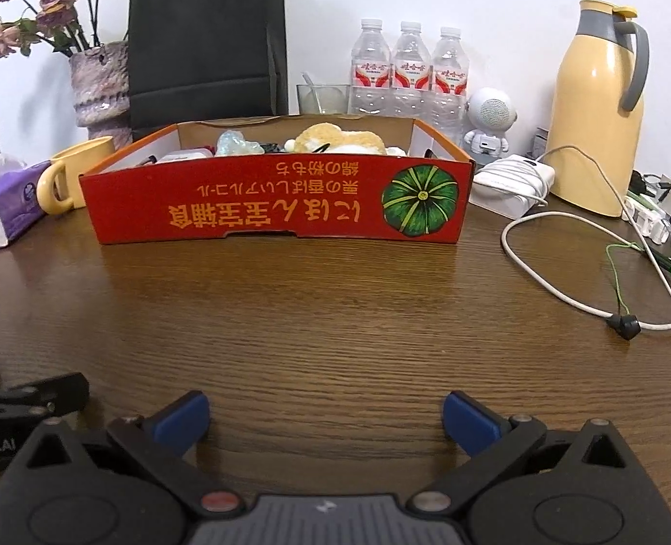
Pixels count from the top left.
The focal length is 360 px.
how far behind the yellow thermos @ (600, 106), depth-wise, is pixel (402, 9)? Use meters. 0.147
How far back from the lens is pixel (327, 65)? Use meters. 0.550
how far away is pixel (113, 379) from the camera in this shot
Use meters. 0.160
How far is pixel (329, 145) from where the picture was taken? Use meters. 0.351
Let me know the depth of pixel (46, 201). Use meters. 0.327
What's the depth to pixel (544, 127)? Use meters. 0.554
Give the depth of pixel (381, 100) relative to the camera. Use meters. 0.528
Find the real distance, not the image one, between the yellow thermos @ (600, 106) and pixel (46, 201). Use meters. 0.695
